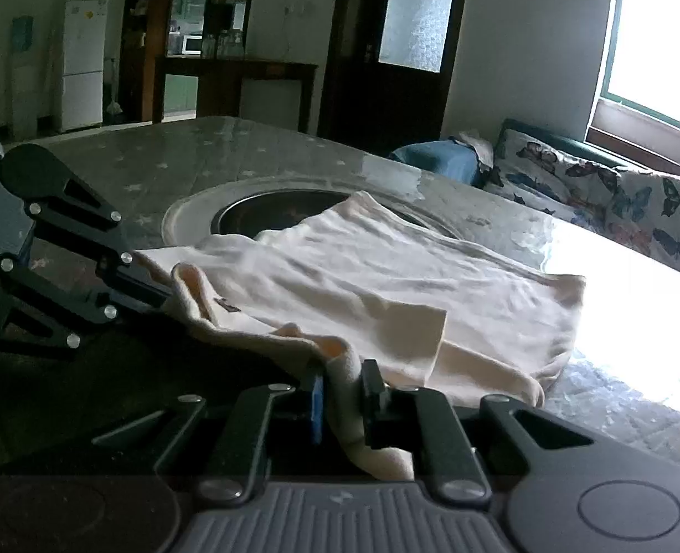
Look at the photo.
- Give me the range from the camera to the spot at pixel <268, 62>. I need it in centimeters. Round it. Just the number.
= 231
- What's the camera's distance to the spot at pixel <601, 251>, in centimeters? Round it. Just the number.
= 49
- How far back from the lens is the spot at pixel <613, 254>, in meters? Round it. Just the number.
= 0.50
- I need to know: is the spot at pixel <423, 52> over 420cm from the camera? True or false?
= false
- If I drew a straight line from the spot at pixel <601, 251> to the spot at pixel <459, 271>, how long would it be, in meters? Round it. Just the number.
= 0.28
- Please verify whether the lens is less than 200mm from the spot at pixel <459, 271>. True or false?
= false
